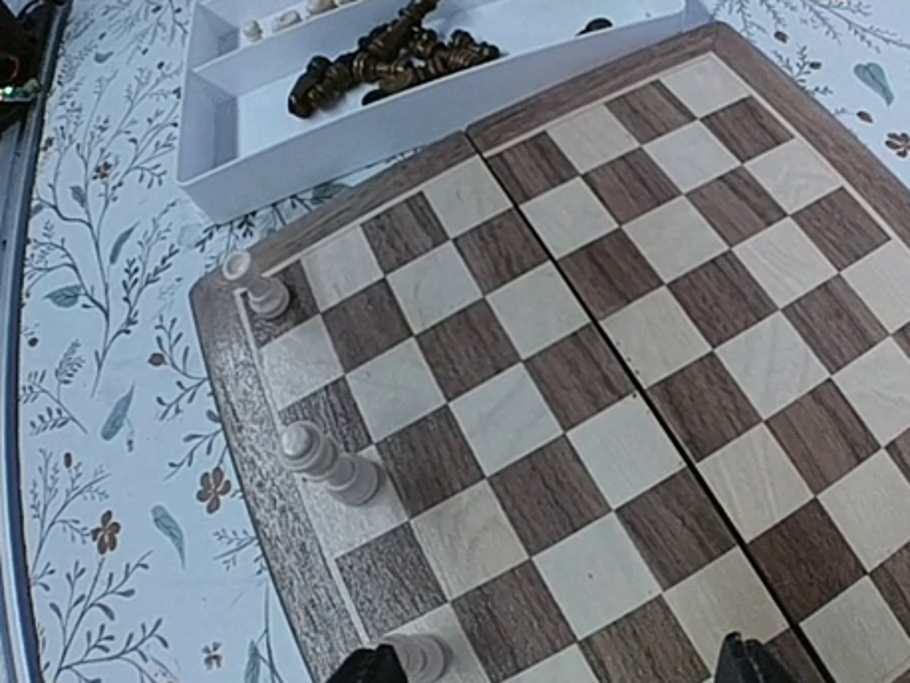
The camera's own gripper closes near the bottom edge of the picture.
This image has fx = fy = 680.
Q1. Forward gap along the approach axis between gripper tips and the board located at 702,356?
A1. About 13.9cm

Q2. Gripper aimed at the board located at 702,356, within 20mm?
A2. Nope

